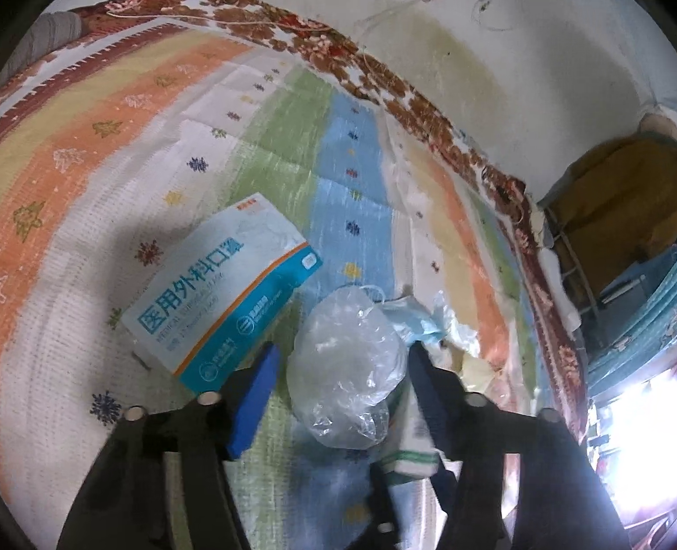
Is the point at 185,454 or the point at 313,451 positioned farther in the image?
the point at 313,451

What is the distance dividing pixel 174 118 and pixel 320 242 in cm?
23.7

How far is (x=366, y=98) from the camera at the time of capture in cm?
61.1

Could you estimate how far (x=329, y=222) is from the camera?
0.300 metres

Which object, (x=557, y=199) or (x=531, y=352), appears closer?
(x=531, y=352)

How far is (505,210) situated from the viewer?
931 millimetres

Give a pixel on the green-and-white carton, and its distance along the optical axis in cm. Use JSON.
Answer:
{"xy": [409, 443], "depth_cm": 13.4}

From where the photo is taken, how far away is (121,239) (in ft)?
0.506

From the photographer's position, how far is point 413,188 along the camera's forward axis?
18.64 inches

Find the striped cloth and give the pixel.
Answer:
(97, 175)

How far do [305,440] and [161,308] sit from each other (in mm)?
135

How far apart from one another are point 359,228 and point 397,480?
26.8 centimetres

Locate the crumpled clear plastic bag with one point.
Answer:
(346, 365)

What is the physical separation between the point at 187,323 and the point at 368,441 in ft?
0.416

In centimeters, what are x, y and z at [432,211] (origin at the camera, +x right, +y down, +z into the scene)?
(17.7, -12.0, 47.9)

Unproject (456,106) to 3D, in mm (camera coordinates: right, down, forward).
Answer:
(466, -681, 850)

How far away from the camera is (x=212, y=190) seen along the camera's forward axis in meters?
0.228

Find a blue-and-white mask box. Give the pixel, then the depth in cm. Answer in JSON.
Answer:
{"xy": [221, 290], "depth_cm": 16.4}

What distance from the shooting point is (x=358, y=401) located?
0.389 ft

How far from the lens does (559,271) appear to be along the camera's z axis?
950 mm

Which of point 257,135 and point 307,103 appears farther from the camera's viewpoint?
point 307,103
